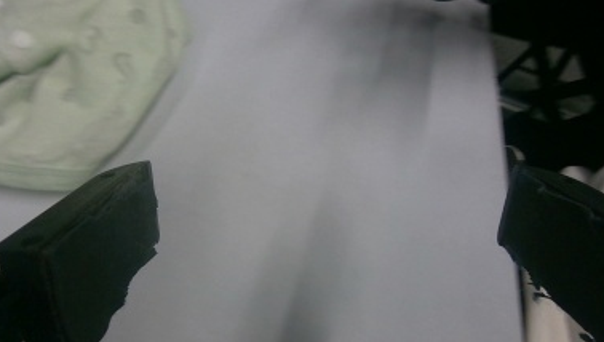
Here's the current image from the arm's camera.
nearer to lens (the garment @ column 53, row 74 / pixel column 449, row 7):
garment @ column 53, row 74
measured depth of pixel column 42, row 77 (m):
0.178
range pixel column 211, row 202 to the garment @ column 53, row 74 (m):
0.108
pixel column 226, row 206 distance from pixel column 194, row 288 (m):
0.043
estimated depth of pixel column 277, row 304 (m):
0.162
